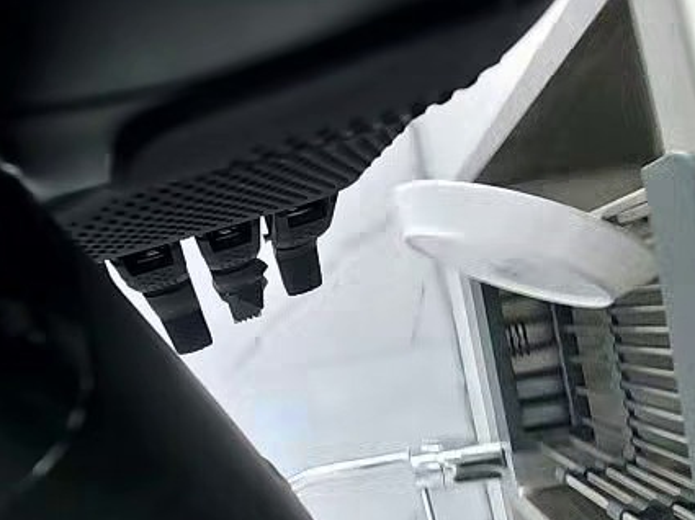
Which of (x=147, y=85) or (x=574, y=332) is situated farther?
(x=574, y=332)

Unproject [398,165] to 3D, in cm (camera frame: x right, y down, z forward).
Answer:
(6.8, -12.7, 70.8)

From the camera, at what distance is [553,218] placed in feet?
0.93

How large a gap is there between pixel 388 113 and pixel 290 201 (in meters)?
0.03

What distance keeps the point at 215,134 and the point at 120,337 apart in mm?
28

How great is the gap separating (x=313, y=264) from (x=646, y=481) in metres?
0.38

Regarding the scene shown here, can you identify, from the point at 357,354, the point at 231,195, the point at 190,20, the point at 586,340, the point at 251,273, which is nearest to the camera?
the point at 190,20

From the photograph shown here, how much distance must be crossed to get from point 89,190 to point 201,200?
1.8 centimetres

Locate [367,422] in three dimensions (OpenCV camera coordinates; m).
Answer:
(0.028, 0.226, 0.662)

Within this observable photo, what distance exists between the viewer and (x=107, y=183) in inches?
2.49

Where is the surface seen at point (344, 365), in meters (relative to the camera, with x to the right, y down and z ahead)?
(-0.004, 0.149, 0.681)

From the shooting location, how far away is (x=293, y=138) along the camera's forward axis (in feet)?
0.23

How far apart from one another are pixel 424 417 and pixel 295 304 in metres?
0.24

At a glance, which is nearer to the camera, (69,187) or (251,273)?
(69,187)

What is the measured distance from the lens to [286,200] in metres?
0.09

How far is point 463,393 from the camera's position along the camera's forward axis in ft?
2.11

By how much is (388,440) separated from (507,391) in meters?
0.22

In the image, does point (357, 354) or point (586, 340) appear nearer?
point (586, 340)

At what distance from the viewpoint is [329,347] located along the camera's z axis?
690 millimetres

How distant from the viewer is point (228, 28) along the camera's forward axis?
0.05 m

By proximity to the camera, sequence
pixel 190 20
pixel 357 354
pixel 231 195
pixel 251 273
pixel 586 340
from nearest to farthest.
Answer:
pixel 190 20
pixel 231 195
pixel 251 273
pixel 586 340
pixel 357 354

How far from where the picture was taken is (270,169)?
0.254 ft

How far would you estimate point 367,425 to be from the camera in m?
0.66
